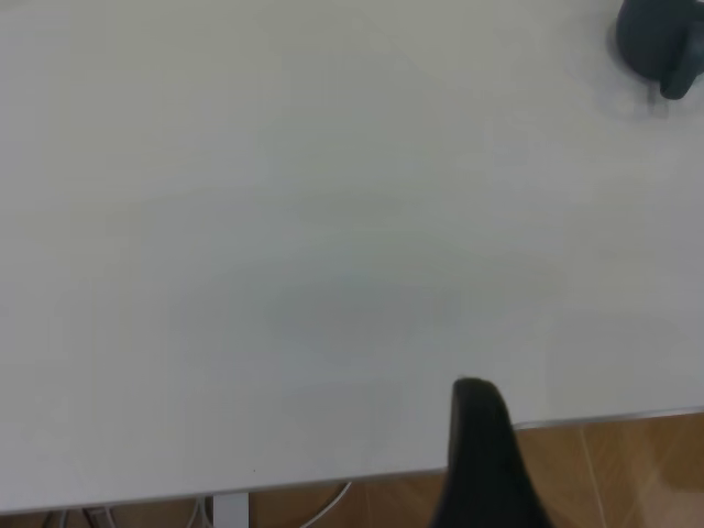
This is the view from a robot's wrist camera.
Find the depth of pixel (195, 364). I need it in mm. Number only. 485
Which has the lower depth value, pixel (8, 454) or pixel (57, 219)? pixel (8, 454)
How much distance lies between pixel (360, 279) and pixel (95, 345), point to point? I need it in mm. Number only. 199
